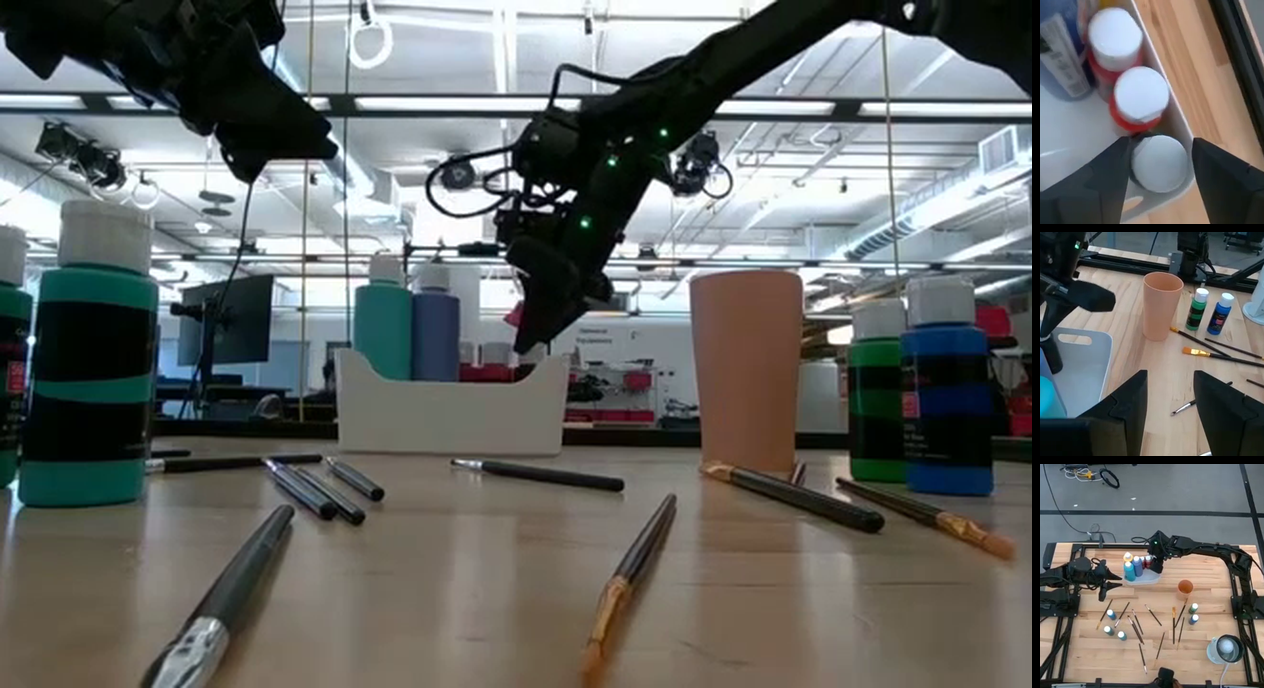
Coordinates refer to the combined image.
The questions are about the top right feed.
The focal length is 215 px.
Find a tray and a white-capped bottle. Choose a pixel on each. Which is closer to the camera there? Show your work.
Tray: pixel (1040, 142), depth ≈ 19.3 cm
White-capped bottle: pixel (1159, 163), depth ≈ 10.1 cm
Comparison: 10.1 < 19.3
Closer: white-capped bottle
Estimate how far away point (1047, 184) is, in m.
0.189
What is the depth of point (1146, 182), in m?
0.100
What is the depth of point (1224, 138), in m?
0.219
